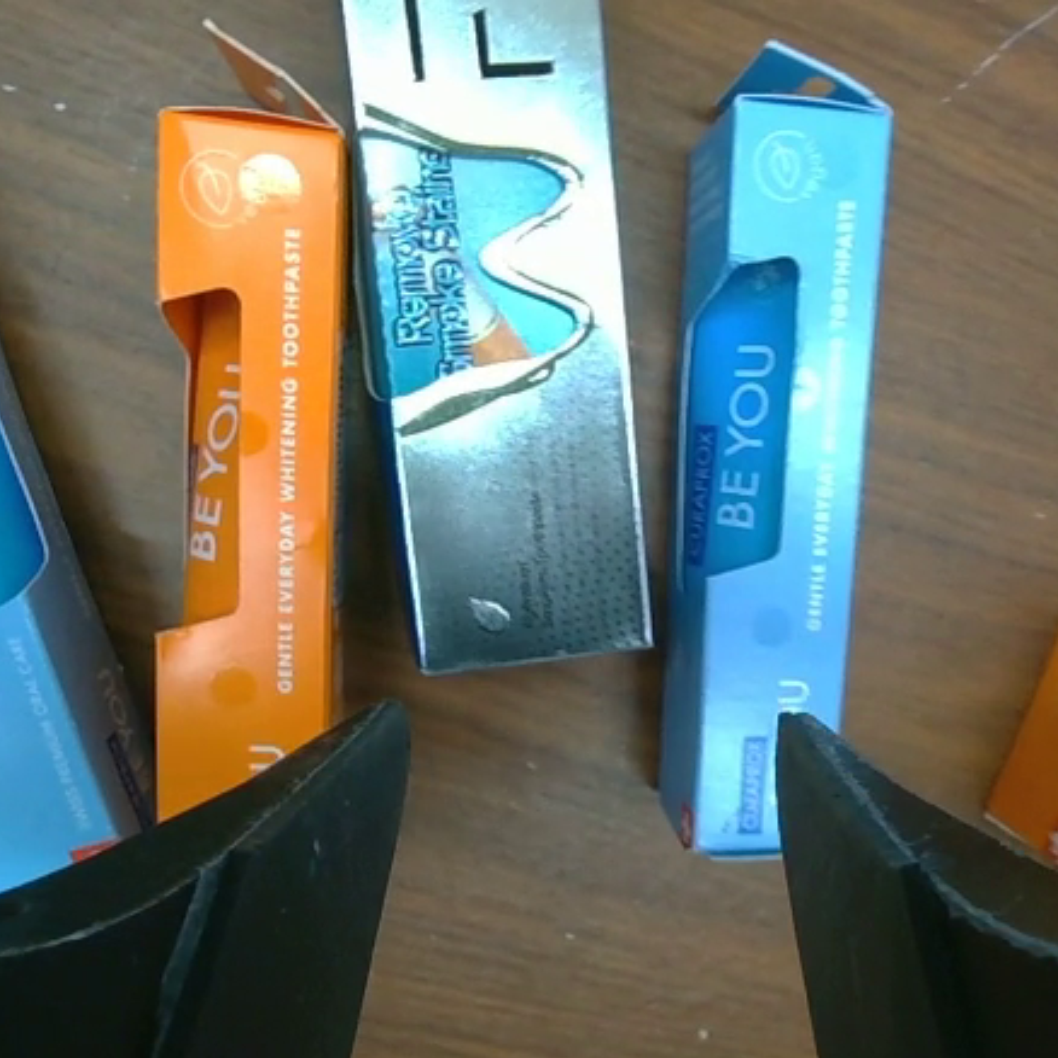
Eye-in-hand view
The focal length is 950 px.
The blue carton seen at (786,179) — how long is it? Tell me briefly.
The overall length of the blue carton seen at (786,179) works out to 16.6 cm.
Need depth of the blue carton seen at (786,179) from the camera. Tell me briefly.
The distance between the lens and the blue carton seen at (786,179) is 18.5 cm.
